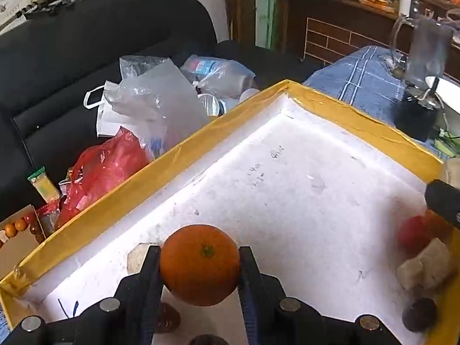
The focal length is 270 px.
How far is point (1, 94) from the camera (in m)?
0.559
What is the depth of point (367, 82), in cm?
35.4
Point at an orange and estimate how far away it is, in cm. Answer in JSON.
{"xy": [198, 266], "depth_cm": 9.7}
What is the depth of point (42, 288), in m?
0.143
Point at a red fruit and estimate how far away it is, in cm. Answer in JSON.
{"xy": [415, 236], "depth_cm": 15.3}
